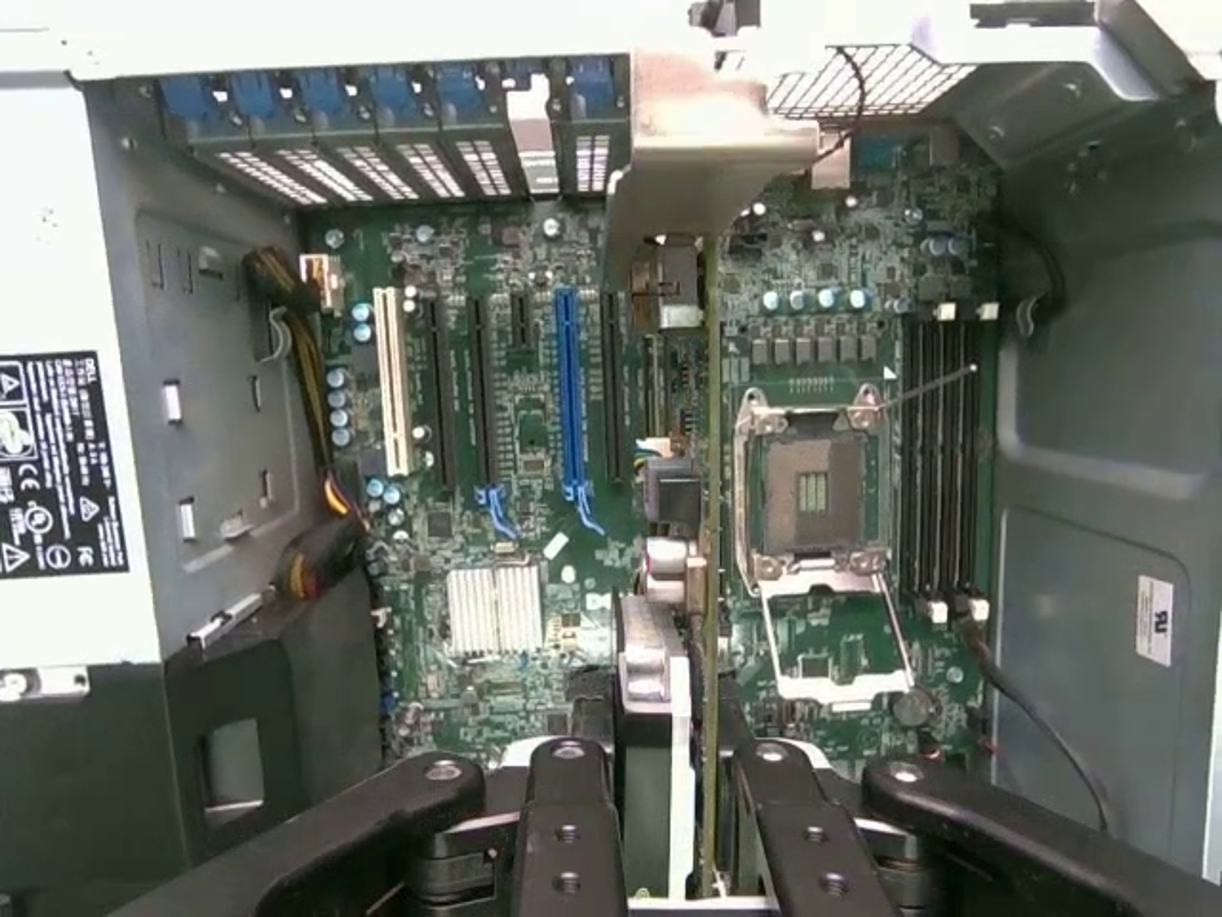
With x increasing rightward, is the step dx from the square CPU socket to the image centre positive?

no

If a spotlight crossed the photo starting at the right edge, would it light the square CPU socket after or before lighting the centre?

before

